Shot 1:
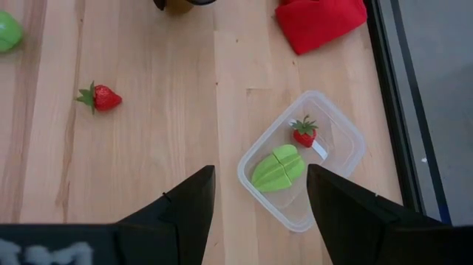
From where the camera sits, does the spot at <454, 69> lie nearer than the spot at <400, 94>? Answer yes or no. No.
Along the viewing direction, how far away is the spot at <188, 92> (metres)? Somewhere near 0.350 m.
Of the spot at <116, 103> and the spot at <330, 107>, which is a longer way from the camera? The spot at <330, 107>.
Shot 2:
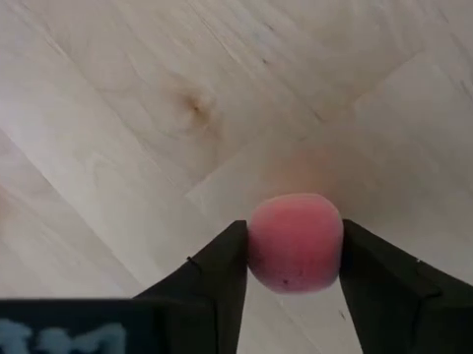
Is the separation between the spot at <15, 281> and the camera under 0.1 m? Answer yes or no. No.
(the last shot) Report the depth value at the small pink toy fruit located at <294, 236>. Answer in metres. Close to 0.090 m.
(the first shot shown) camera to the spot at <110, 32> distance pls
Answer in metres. Around 0.344 m.
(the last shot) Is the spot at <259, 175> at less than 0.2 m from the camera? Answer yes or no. Yes.
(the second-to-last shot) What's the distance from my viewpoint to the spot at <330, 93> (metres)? Close to 0.407 m.
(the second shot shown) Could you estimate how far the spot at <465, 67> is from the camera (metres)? I'd estimate 0.086 m.
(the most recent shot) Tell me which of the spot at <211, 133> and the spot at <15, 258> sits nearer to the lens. I'd say the spot at <211, 133>.
